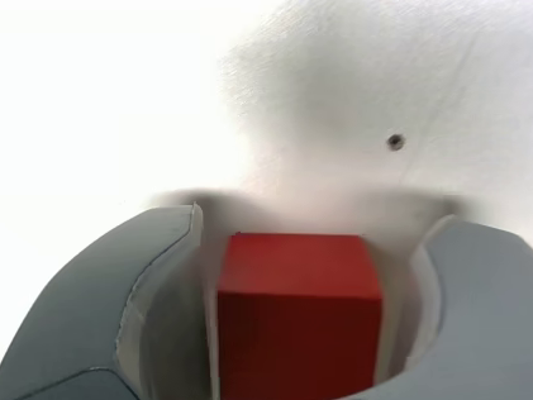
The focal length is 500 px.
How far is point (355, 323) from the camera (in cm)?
12.0
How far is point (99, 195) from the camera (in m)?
0.159
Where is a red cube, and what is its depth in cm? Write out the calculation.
Position in the image: (300, 332)
Opposite edges: (218, 318), (381, 318)
Apparent size = 381 − 218 = 163 px
True size ≈ 4.0 cm
Depth = focal length × true size ÷ apparent size = 500 × 4.0 ÷ 163 = 12.3 cm
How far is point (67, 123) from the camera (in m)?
0.151
